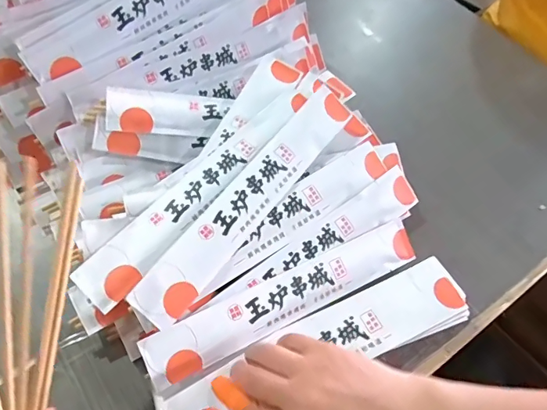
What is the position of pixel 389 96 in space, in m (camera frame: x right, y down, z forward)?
(0.150, -0.141, 0.595)

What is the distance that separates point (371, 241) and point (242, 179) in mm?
142

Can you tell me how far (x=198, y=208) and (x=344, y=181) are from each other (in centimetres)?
14.8

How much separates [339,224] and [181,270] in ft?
0.52

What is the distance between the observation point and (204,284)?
1.243 feet

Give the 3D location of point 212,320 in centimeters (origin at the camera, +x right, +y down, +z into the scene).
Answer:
(-5.2, 9.7, 37.5)

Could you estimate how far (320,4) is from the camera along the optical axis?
27.37 inches

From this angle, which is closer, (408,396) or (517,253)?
(408,396)

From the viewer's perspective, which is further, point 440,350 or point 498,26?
point 498,26

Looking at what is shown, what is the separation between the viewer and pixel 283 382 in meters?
0.32

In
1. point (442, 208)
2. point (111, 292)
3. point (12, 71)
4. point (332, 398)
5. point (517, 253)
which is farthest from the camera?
point (442, 208)

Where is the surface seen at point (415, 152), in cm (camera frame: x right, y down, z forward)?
(18.2, -6.7, 59.0)

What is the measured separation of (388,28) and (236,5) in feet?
0.92

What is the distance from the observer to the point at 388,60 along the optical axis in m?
0.64

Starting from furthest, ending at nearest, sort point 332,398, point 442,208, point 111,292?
point 442,208
point 111,292
point 332,398

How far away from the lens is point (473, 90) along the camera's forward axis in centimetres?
59.8

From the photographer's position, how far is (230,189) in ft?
1.32

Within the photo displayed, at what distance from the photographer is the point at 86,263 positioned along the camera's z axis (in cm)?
36.0

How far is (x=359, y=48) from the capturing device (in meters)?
0.67

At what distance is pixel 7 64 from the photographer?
0.41 meters

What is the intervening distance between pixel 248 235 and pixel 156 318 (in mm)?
106

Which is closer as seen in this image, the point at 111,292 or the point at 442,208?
the point at 111,292

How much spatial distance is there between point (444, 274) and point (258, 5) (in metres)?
0.34
